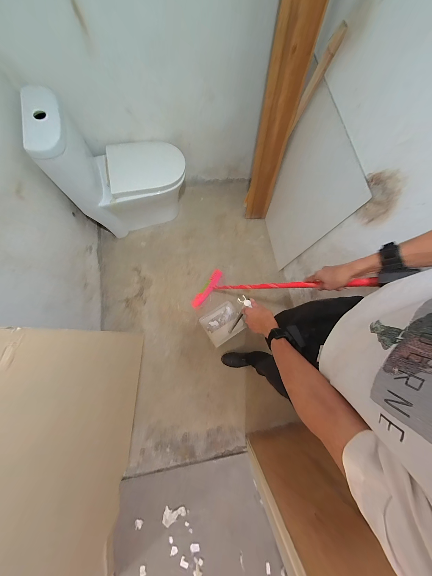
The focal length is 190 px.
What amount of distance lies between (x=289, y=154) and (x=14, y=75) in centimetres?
139.9

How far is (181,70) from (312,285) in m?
1.169

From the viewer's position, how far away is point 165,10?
66.7 centimetres

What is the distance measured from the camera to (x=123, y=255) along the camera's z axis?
148.3 centimetres

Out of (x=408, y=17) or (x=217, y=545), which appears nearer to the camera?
(x=408, y=17)

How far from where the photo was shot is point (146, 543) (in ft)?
3.506

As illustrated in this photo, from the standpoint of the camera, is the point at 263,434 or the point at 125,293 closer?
the point at 263,434

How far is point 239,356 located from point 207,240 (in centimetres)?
91.2

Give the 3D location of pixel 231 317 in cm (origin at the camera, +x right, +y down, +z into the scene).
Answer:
(11.7, 21.5, 138.3)

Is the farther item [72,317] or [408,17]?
[72,317]

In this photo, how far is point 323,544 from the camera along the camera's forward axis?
57.3 centimetres

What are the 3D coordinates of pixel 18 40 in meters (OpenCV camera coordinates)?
(-0.809, -1.017, 0.773)

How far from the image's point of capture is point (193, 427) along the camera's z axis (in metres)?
1.239

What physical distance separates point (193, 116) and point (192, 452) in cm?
209.2

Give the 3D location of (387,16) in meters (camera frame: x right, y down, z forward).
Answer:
(0.500, -0.790, 0.548)

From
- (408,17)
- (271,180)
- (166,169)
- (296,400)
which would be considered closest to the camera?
(296,400)

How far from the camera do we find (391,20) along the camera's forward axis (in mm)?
545

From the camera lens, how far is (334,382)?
33.3 cm

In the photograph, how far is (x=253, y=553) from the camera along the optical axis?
1112 millimetres

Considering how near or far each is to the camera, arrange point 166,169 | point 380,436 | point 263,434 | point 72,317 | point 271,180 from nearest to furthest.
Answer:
point 380,436, point 72,317, point 263,434, point 166,169, point 271,180

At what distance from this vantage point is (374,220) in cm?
72.8

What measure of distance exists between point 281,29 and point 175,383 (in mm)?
1801

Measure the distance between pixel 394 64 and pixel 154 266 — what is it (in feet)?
4.853
